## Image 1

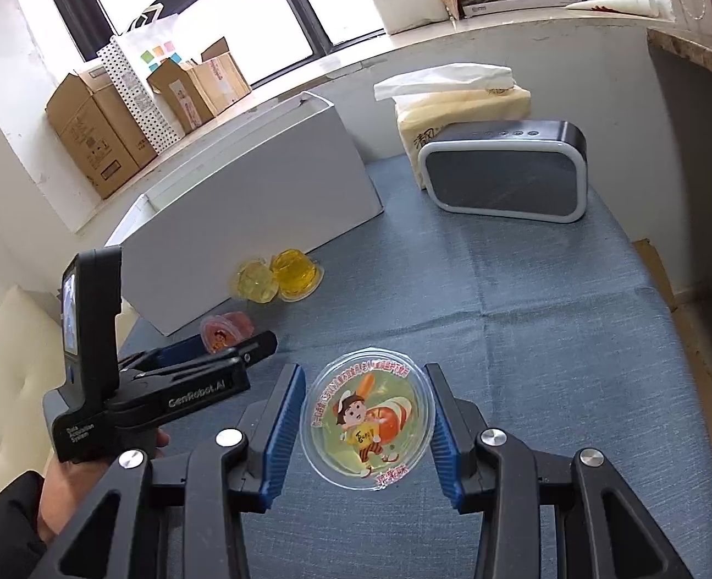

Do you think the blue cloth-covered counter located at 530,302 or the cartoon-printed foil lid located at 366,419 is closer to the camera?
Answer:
the cartoon-printed foil lid
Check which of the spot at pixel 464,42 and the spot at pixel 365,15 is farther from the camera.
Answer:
the spot at pixel 365,15
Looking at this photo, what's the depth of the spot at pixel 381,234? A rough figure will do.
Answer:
31 cm
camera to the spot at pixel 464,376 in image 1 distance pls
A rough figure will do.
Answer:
18 cm
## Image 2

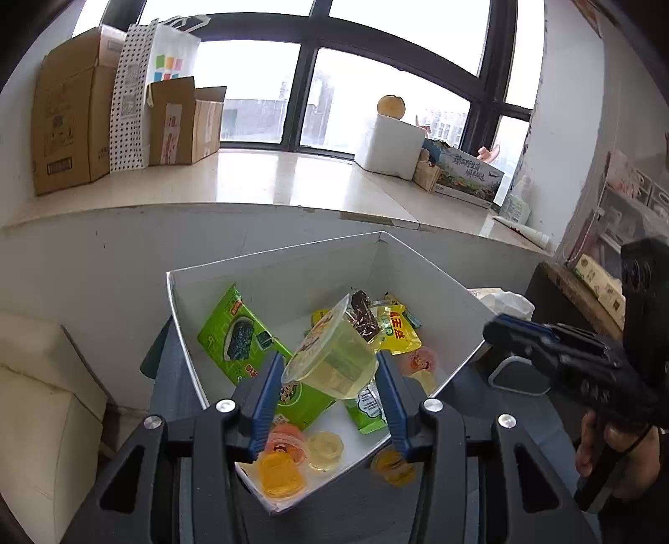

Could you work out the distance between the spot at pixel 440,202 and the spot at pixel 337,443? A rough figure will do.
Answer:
60 cm
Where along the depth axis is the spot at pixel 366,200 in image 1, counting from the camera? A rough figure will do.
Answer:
32 cm
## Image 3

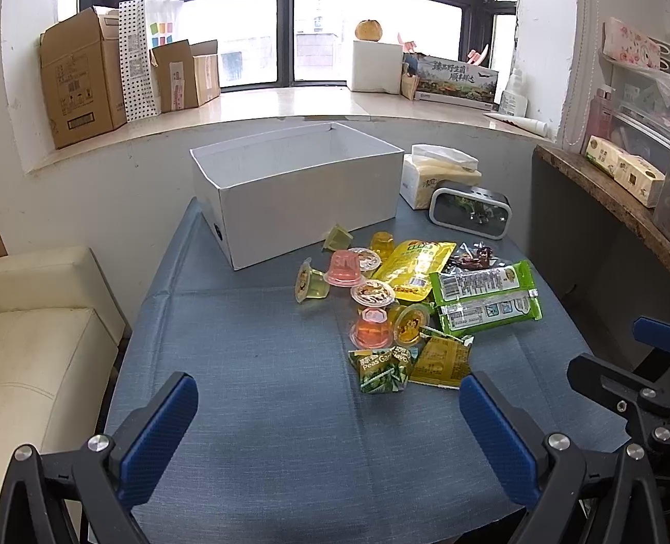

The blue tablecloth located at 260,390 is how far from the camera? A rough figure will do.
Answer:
28 cm
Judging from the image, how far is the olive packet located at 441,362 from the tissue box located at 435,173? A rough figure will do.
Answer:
35 cm
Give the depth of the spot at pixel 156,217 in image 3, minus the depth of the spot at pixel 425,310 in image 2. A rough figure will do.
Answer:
35 cm
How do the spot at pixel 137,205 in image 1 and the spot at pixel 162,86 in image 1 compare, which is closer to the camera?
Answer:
the spot at pixel 137,205 in image 1
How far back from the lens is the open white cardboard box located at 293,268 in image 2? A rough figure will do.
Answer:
29 cm
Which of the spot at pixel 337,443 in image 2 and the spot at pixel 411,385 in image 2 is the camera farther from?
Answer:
the spot at pixel 337,443 in image 2
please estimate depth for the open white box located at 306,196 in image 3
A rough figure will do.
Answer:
41 cm
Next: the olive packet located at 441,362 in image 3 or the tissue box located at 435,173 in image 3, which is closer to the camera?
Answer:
the olive packet
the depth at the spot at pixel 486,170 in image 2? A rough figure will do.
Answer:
67 cm
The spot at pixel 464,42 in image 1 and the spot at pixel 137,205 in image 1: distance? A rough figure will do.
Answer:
51 cm
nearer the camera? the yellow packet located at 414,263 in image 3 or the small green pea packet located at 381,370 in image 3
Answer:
the small green pea packet
